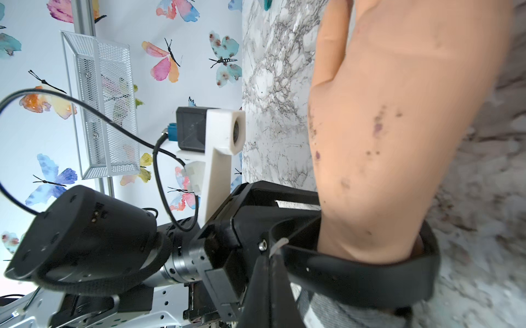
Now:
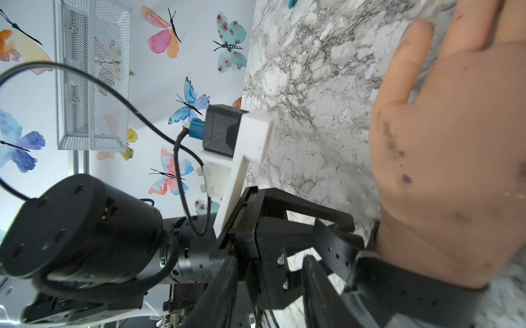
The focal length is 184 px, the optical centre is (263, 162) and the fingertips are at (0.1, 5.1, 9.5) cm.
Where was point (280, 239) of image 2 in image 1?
[258, 224]
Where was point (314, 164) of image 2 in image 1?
[303, 155]
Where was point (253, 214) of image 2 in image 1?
[235, 205]
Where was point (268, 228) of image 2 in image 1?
[246, 215]
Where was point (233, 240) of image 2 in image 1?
[214, 231]
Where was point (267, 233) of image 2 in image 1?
[245, 219]
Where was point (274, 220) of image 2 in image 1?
[255, 208]
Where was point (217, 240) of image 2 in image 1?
[198, 232]
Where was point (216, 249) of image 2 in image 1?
[196, 239]
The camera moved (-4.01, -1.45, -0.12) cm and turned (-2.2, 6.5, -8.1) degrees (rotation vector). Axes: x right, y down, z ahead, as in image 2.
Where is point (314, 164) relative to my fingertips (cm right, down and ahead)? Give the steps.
In image 1: (303, 155)
Lens distortion: small
Without the rotation = (303, 155) rotated by (2.2, -6.5, 8.1) degrees = (283, 152)
Disparity in x = 283 − 314 = -31 px
Pixels from centre = 283 − 263 = 20 px
Depth = (focal length × move right − pixels from centre × move ahead) ÷ disparity = (184 × (-4.01) − 20 × (-0.12)) ÷ (-31) = (-737.84 − (-2.4)) ÷ (-31) = -735.44 ÷ (-31) = 23.7 cm
Right of the camera = (x − centre x) × depth ÷ focal length = (314 − 263) × 23.7 ÷ 184 = 6.6 cm
Down from the camera = (y − centre y) × depth ÷ focal length = (164 − 162) × 23.7 ÷ 184 = 0.3 cm
Offset = (right, down, depth) − fingertips = (6.6, 0.3, 23.7) − (0.1, 5.1, 9.5) = (6.5, -4.8, 14.2) cm
Would closing now pinch that exact spot? no
